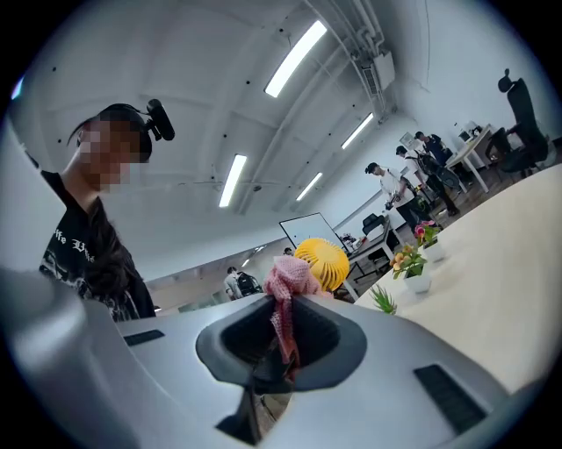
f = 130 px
### I want to know how far pixel (175,229) is from the pink cloth at (289,283).
13.7 ft.

### Range to pixel (192,236)?
10.7 ft.

### Give me the depth of the pink cloth at (289,283).
0.3 ft.

### I need to know: is pixel (406,237) nearer the camera than pixel (357,289) is?
No.

### So how far away from us is pixel (175,229) in this picture?
10.0 ft.

### What is the depth value of pixel (355,268)?
9.5 ft.

